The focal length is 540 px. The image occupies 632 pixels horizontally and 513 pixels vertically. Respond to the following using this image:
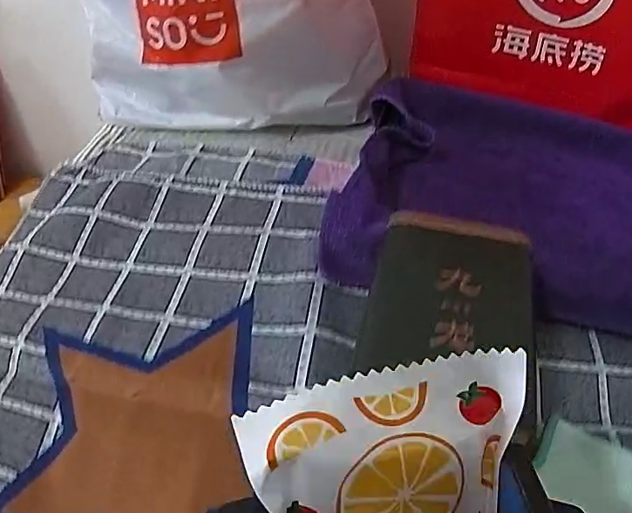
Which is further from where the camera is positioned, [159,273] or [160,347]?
[159,273]

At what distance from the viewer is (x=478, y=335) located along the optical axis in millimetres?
218

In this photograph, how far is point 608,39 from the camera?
14.59 inches

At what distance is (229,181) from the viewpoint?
1.290ft

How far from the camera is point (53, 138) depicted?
2.256 ft

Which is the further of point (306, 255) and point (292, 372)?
point (306, 255)

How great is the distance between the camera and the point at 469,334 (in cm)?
21.9

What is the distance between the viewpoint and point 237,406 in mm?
262

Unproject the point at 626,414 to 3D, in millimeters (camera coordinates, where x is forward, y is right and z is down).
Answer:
(253, 172, 86)

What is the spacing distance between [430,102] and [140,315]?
291 mm

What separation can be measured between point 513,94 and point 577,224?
0.458 ft

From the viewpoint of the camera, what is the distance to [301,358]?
28.0cm

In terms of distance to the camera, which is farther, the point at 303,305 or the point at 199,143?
the point at 199,143

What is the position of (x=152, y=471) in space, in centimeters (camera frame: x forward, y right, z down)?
(23.5, -8.2, 10.0)

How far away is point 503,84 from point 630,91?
115mm

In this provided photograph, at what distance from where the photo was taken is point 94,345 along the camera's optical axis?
287 millimetres

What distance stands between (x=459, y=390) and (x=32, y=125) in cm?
75.2
